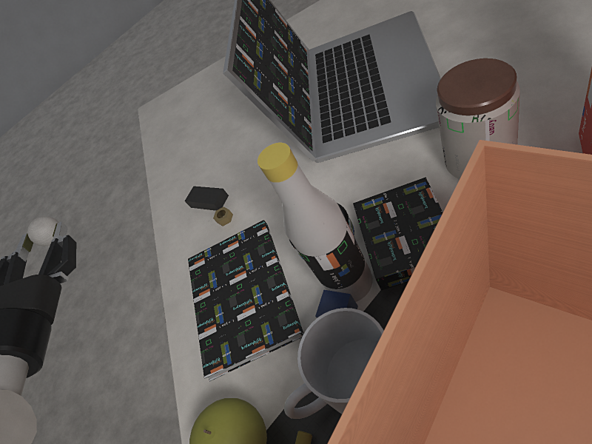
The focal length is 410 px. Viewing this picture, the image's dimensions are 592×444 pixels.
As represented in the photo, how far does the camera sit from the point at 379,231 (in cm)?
50.0

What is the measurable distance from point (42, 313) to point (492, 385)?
465 mm

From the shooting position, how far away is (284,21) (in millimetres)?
782

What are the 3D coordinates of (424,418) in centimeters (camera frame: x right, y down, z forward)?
(11.1, 16.9, 35.2)

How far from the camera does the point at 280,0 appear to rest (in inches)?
101.71

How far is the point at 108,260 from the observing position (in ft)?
5.735

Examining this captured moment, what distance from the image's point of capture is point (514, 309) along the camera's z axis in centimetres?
41.8

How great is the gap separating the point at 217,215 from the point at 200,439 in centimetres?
34.6

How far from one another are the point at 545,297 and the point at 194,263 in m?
0.448

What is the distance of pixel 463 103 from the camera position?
0.436 metres

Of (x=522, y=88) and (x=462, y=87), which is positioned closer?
(x=462, y=87)

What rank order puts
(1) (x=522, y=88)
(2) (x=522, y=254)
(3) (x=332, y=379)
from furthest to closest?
(1) (x=522, y=88) > (3) (x=332, y=379) > (2) (x=522, y=254)

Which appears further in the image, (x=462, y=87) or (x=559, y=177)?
(x=462, y=87)

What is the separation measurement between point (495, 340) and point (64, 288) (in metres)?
1.805

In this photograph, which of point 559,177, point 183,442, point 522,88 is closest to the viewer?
point 559,177

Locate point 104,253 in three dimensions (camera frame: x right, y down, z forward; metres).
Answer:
(-0.835, 0.137, 1.787)

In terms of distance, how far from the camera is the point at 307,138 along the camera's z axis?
649 millimetres

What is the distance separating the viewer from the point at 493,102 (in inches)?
16.71

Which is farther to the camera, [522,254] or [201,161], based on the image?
[201,161]

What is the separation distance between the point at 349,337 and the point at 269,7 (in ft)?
1.978

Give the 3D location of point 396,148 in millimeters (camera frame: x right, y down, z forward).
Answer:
(150, -110, 611)

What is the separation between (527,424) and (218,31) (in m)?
2.801

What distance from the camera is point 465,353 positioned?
41.2cm
